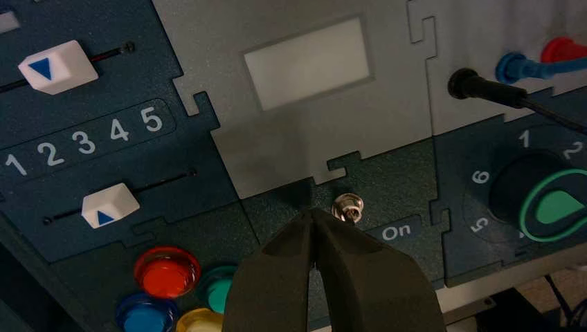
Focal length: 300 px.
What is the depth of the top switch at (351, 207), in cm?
15.0
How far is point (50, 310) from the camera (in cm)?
17.4
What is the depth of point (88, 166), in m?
0.129
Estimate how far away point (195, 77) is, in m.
0.120
